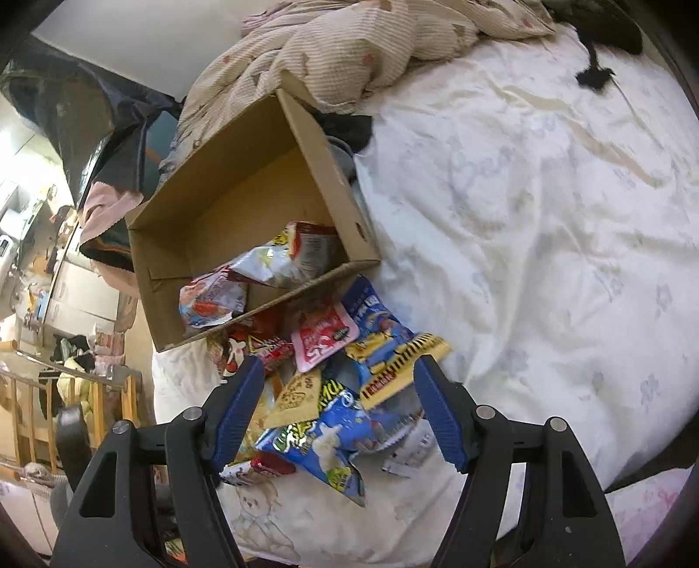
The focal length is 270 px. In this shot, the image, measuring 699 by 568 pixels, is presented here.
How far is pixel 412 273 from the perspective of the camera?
237 millimetres

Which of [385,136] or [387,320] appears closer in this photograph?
[387,320]

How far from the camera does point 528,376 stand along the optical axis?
15.8cm

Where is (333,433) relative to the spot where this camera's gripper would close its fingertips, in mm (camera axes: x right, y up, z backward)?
(-5, -63, -39)

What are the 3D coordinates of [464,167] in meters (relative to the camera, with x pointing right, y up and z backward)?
(0.129, 0.125, -0.233)

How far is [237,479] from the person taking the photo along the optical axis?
22.7 cm

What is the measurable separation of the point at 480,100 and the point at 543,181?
178mm

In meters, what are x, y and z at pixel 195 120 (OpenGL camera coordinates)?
(-0.399, 0.473, -0.559)

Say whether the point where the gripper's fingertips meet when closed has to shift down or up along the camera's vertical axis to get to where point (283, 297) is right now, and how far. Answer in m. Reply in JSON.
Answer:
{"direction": "up", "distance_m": 0.031}

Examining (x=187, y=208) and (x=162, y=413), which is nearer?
(x=187, y=208)

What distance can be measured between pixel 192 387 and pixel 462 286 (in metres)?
0.38

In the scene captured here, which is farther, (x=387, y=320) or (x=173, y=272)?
(x=173, y=272)

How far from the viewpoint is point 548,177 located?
160 mm

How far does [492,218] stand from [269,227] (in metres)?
0.25

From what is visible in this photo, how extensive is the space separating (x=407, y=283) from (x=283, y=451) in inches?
7.02

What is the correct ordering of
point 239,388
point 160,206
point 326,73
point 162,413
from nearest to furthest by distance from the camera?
1. point 239,388
2. point 160,206
3. point 326,73
4. point 162,413

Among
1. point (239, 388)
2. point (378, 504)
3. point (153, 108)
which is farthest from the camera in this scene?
point (153, 108)

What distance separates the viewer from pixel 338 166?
274 mm

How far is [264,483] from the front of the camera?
23.7cm

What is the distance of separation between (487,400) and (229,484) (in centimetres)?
28.8

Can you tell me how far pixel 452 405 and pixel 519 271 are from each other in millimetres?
139

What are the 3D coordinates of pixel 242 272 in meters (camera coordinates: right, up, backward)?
(-0.084, 0.015, -0.224)

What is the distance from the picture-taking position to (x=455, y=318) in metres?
0.21

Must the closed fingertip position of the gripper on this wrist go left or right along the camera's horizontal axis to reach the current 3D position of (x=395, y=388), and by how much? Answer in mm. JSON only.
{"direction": "right", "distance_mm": 39}

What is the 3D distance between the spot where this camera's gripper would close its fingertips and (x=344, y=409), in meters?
0.07

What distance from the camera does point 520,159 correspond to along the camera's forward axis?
0.19 meters

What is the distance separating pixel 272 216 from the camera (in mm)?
317
